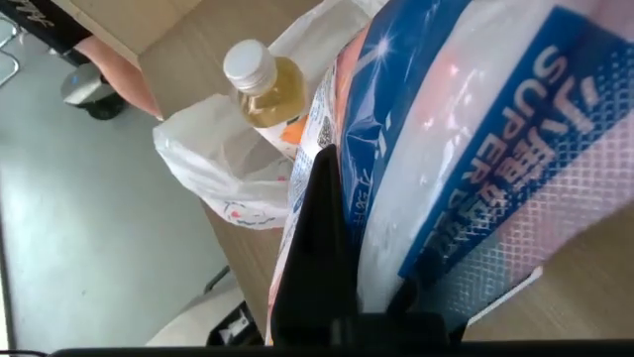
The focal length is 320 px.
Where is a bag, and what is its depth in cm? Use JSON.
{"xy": [223, 162], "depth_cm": 32.9}
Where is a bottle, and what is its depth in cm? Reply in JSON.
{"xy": [264, 75], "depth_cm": 25.1}
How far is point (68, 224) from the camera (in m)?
1.63
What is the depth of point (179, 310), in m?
1.28
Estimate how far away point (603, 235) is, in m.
0.28
